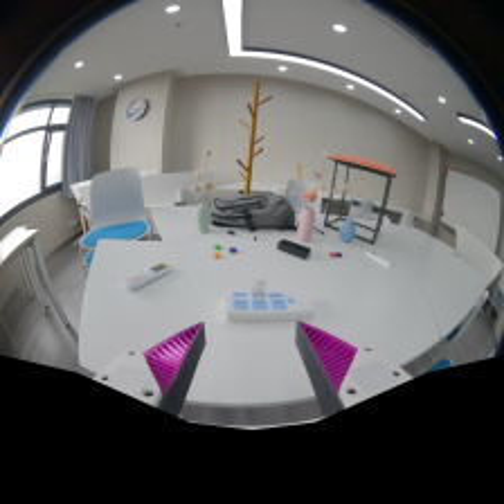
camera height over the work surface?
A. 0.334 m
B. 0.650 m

A. 0.334 m

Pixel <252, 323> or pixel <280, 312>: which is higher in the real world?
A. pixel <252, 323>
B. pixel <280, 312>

B. pixel <280, 312>

